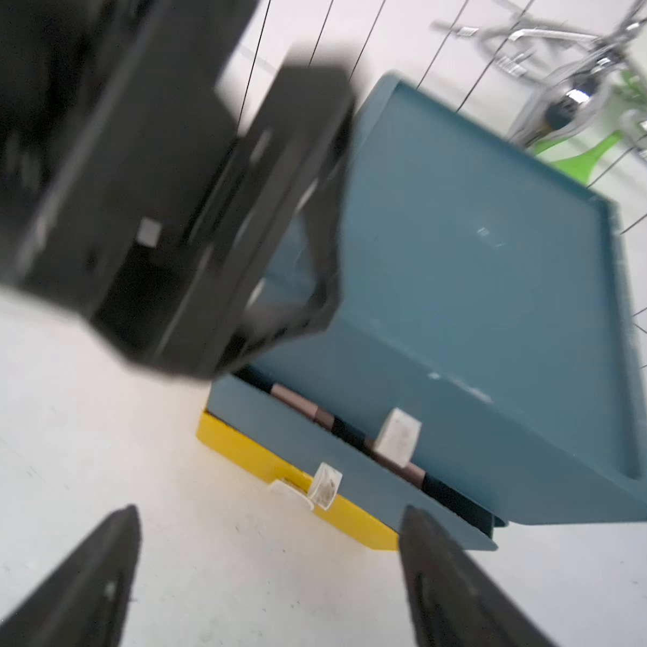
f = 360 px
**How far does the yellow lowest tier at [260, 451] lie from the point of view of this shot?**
28 cm

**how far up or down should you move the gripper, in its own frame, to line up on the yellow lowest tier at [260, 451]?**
12 cm down

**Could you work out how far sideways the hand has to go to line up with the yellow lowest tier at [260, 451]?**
1 cm left

